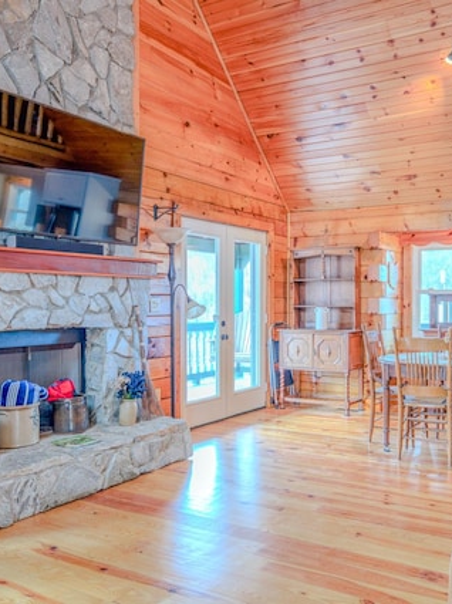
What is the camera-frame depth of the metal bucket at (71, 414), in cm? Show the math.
Edges: (75, 396), (75, 433)
Actual size parallel to the image plane: about 26.6 cm
Apparent size = 433 - 396 = 37 px
Focal length: about 580 px
Depth = focal length * actual size / apparent size = 580 * 26.6 / 37 = 417.0 cm
